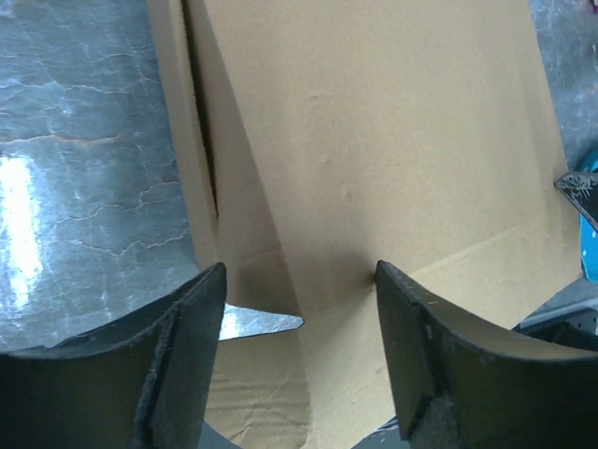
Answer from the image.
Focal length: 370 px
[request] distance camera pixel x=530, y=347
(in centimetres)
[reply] Pixel x=530, y=347 sits about 6.6 cm away.
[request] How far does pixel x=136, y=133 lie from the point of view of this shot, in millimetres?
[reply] The camera is 216 mm from pixel x=136, y=133.
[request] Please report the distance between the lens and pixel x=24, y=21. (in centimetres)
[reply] It's about 18.4 cm away.
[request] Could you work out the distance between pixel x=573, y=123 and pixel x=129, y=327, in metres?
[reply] Roughly 0.527 m in a straight line.
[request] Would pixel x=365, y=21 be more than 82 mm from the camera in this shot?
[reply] yes
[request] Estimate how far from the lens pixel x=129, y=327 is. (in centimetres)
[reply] That's 8.4 cm.
